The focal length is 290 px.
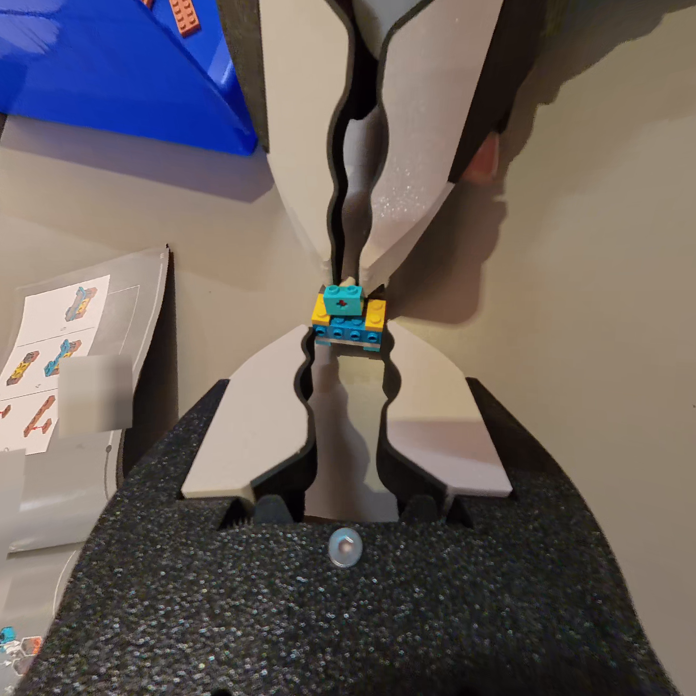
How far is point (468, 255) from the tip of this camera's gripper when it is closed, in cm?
7.7

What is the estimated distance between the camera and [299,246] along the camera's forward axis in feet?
0.577

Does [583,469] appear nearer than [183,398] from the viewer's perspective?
Yes

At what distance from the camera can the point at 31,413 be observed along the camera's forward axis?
163 millimetres

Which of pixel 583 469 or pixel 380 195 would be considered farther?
pixel 583 469

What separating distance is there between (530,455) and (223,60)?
20.6 centimetres

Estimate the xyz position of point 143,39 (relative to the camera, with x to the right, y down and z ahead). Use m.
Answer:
(-0.084, -0.128, 0.121)

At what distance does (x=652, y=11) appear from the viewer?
0.505 ft

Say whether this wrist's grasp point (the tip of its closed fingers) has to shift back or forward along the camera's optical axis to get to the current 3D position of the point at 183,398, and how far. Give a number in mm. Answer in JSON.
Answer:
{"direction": "forward", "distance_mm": 31}

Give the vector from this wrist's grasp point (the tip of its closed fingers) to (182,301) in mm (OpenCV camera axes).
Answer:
(-105, -21, 42)

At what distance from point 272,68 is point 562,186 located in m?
0.147

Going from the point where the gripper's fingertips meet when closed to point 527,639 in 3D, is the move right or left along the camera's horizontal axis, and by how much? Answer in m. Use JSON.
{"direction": "right", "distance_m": 0.026}

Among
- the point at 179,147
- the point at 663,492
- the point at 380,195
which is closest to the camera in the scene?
the point at 380,195

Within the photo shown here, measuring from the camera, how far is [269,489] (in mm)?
67

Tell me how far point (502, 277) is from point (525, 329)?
2.8cm

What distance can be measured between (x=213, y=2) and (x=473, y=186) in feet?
0.810

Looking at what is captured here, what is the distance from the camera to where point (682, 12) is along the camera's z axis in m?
0.151

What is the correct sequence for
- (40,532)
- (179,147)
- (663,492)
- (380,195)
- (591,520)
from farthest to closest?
(179,147), (40,532), (663,492), (380,195), (591,520)

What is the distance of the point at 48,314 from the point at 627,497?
34.4 cm

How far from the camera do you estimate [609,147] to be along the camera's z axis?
14.8 cm

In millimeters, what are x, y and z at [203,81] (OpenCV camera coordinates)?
(-65, -121, 132)

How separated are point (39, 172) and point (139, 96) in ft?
0.477

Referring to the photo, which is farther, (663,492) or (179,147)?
(179,147)

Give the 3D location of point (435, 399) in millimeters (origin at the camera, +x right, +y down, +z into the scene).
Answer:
(26, 15, 85)

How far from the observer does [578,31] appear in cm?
16.1

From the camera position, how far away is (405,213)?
102mm

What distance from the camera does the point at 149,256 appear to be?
0.192 meters
